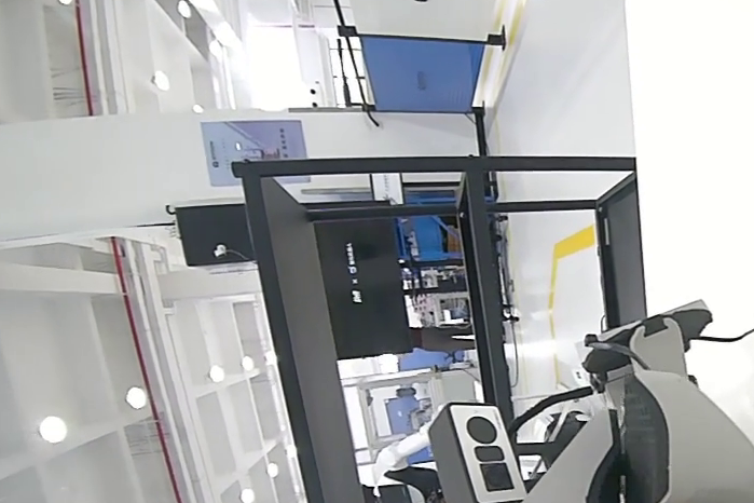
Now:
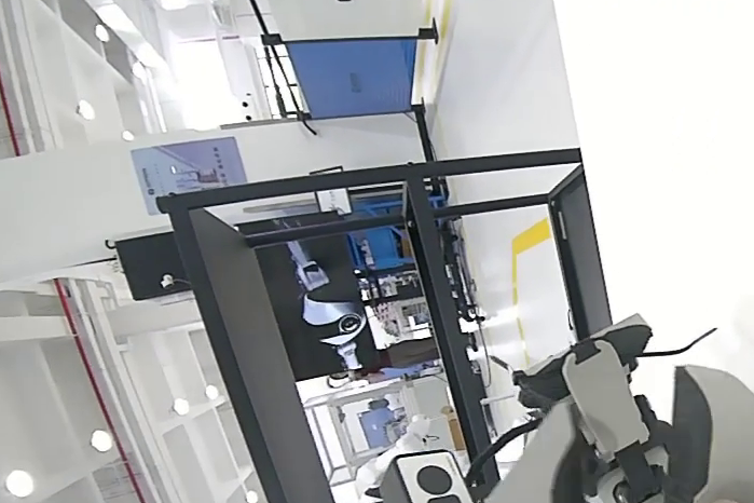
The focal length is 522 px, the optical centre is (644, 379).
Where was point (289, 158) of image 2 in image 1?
[350, 145]
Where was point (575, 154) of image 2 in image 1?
[629, 163]
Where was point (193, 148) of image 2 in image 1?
[260, 127]
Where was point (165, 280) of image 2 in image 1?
[218, 249]
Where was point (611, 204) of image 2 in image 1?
[660, 205]
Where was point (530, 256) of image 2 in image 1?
[570, 261]
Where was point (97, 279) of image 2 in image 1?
[152, 242]
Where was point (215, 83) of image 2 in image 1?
[286, 68]
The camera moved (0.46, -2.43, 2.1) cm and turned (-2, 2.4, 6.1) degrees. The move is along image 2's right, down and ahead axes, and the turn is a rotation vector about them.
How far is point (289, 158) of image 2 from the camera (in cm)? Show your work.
In image 1: (350, 145)
Lens distortion: too large to triangulate
Depth ≈ 335.3 cm
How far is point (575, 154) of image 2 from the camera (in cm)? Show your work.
In image 1: (629, 163)
Lens distortion: small
Without the rotation = (629, 163) rotated by (2, -2.4, -6.1) degrees = (582, 145)
Disparity in y = 145 - 154 = -9 px, too small to triangulate
Depth ≈ 82.6 cm
